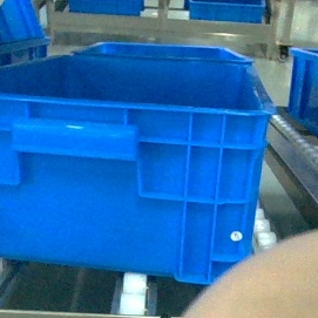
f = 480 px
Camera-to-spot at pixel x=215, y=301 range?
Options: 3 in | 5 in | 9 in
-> 3 in
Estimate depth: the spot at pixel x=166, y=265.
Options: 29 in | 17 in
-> 17 in
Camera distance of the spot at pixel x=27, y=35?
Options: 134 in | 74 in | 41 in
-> 41 in
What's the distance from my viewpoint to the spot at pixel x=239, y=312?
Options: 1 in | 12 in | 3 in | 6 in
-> 3 in
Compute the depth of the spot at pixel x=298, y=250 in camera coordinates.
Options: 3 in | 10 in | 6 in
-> 3 in
